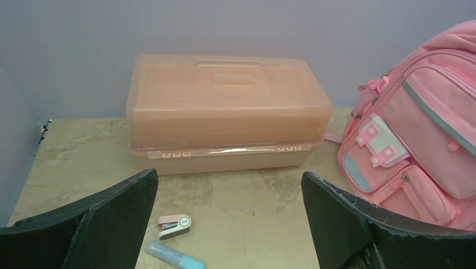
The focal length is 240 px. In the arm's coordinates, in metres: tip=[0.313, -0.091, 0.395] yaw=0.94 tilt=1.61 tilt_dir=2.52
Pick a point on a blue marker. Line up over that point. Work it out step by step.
Blue marker: pixel (158, 249)
Where the gripper would land: below the image
Offset right in the image: about -0.100 m
Offset up in the image: about 0.078 m
Image right, in the arm's axes = (cos(yaw), sin(yaw)) = (cos(0.94), sin(0.94)) = (0.590, 0.808)
Image up, in the arm's axes = (-sin(yaw), cos(yaw)) = (-0.808, 0.590)
Move = offset right * image right + offset up * image up = -0.100 * (0.590, 0.808) + 0.078 * (-0.808, 0.590) = (-0.122, -0.035) m
Target = tip + move = (0.313, -0.091) + (-0.122, -0.035) = (0.191, -0.126) m
Distance to move = sqrt((-0.122)^2 + (-0.035)^2) = 0.127 m
Lined up before the move (within 0.02 m)? 0.127 >= 0.02, so no
